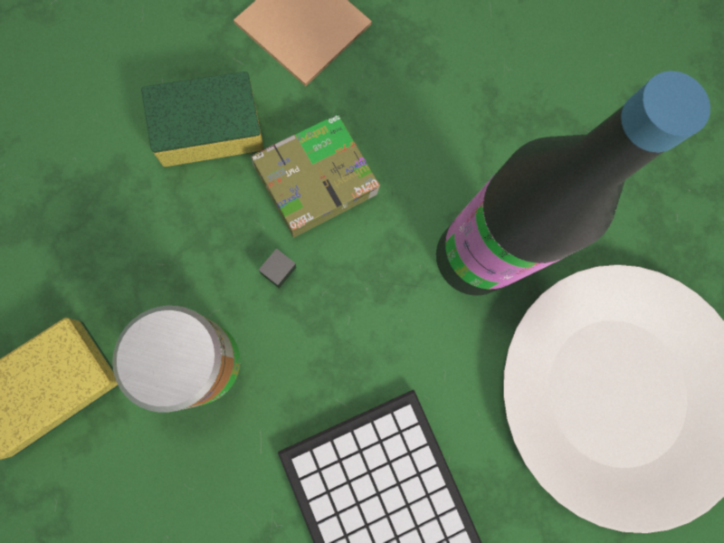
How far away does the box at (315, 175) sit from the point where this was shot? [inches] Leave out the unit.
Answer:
19.7
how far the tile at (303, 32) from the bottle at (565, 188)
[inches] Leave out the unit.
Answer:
14.2
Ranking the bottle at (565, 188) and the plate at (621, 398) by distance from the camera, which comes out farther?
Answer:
plate
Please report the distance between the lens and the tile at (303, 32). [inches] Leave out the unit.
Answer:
21.7
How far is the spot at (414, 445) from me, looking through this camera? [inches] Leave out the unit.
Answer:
18.6
